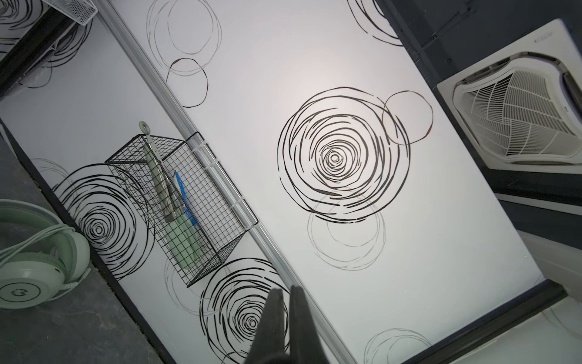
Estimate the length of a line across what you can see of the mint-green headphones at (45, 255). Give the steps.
Actual size ≈ 20.0 cm
Endpoints: (45, 209), (45, 301)
Size in pixels = 301 - 209 = 92 px
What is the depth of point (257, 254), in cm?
56.1
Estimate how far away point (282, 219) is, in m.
0.540
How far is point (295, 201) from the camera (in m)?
0.533
